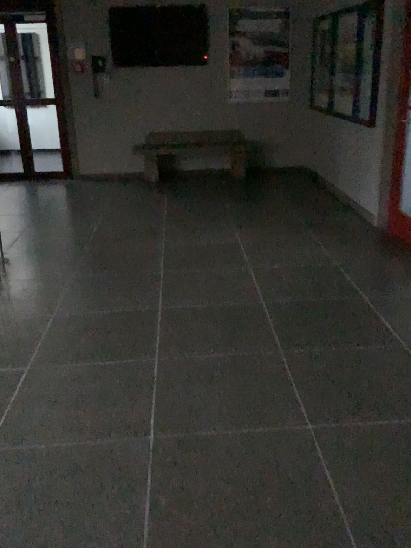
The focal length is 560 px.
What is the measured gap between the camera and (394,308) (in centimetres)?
353

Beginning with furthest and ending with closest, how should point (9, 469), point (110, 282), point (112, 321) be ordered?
point (110, 282) → point (112, 321) → point (9, 469)

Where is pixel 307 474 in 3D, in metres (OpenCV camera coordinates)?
(0.39, 0.77, 2.16)

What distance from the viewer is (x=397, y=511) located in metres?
1.97

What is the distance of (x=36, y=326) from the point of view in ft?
11.4

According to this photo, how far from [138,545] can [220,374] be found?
1.11 metres

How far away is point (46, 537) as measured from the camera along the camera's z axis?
6.31 ft

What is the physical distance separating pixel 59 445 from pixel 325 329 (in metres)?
1.65

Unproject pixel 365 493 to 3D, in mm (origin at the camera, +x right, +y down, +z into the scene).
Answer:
(584, 799, 2055)

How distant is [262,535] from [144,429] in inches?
29.8

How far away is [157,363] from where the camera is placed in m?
3.00

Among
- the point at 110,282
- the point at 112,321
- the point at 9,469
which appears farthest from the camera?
the point at 110,282

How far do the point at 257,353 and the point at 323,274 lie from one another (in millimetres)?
1257

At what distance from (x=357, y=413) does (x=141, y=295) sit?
6.00 ft

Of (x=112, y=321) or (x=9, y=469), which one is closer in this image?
(x=9, y=469)

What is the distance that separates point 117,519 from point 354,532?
2.68ft

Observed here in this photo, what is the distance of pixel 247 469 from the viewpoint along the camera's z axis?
2204 mm

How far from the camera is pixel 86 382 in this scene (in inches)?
112

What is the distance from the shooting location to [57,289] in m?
4.02

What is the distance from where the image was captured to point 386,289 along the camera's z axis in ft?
12.5

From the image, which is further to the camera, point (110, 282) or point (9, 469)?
point (110, 282)

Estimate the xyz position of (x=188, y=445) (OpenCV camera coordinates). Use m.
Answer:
(-0.07, 0.72, 2.35)
